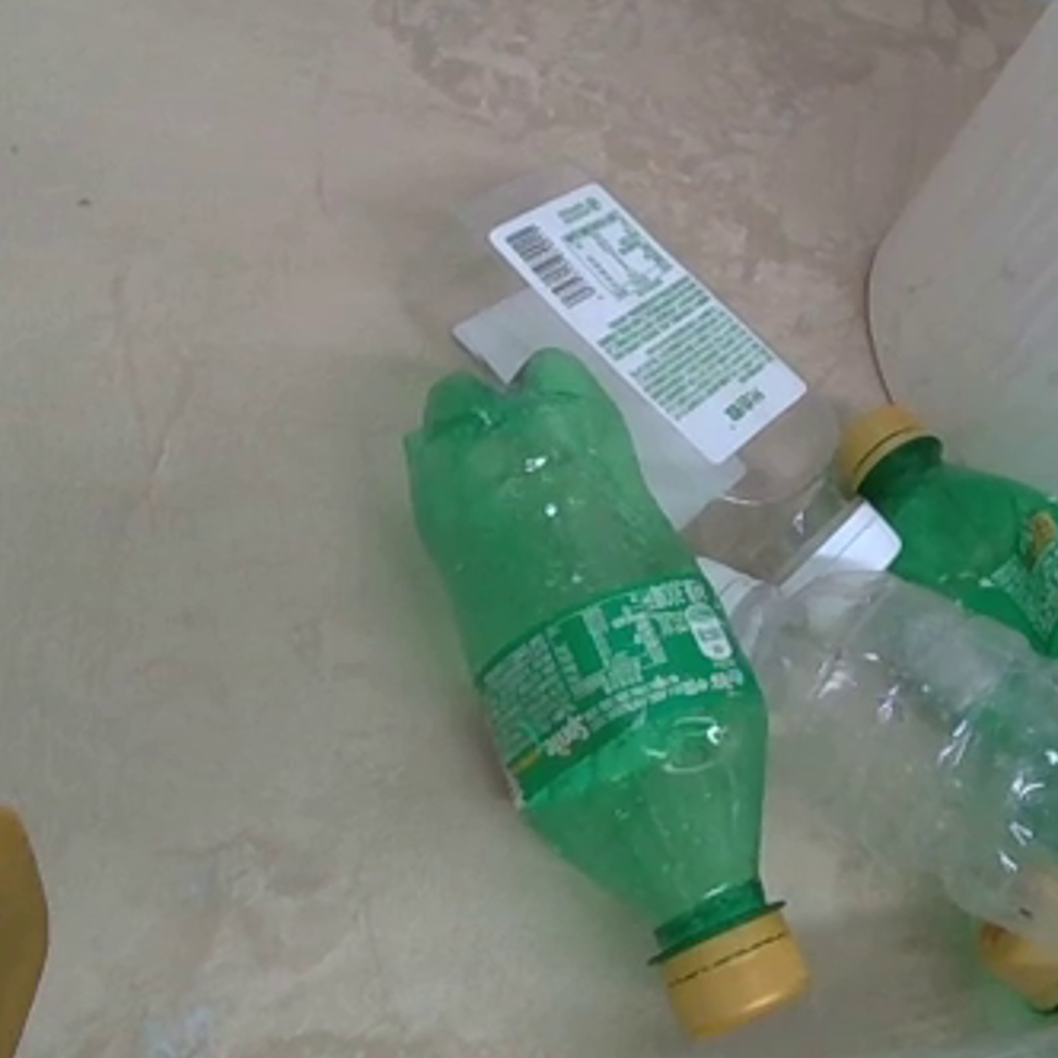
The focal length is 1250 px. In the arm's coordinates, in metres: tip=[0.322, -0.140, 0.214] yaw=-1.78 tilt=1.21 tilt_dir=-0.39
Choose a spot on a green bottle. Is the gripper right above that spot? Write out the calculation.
Green bottle: at (584, 661)
Going straight down, the gripper lands: below the image
Offset right in the image ≈ 0.051 m
Offset up in the image ≈ 0.099 m
Image right, in the arm's axes = (cos(yaw), sin(yaw)) = (cos(-1.78), sin(-1.78)) = (-0.208, -0.978)
Image up, in the arm's axes = (-sin(yaw), cos(yaw)) = (0.978, -0.208)
Move = offset right · image right + offset up · image up = 0.051 · (-0.208, -0.978) + 0.099 · (0.978, -0.208) = (0.086, -0.070) m
Goal = tip + move = (0.322, -0.140) + (0.086, -0.070) = (0.408, -0.210) m
Length of the move = √(0.086² + (-0.070)²) = 0.111 m
Lined up (within 0.02 m)? 0.111 ≥ 0.02, so no
